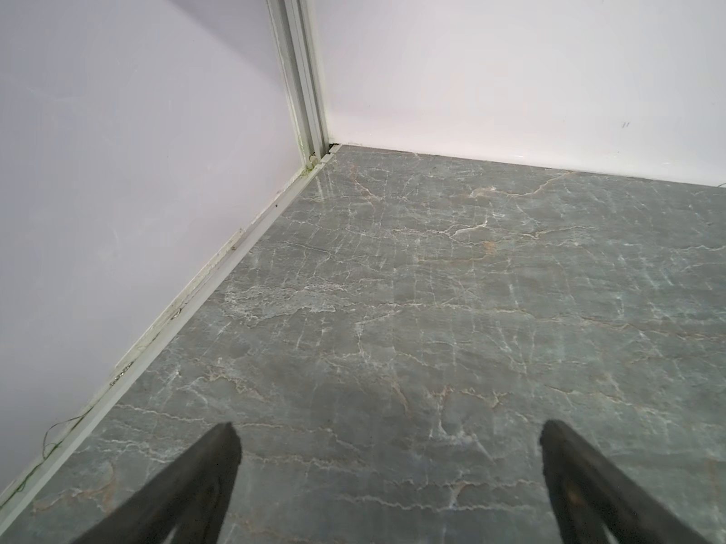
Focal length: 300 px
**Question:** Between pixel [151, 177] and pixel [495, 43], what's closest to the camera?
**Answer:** Pixel [151, 177]

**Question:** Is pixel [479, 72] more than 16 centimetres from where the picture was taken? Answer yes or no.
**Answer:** Yes

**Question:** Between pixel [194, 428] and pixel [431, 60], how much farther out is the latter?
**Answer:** Approximately 16.4 centimetres

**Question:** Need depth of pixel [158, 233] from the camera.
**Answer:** Approximately 28.9 centimetres

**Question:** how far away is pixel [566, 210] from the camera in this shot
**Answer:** Approximately 30.1 centimetres

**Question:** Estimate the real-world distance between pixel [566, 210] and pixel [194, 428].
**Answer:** Approximately 36.3 centimetres

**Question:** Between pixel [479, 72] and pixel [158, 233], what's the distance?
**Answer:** Approximately 37.9 centimetres

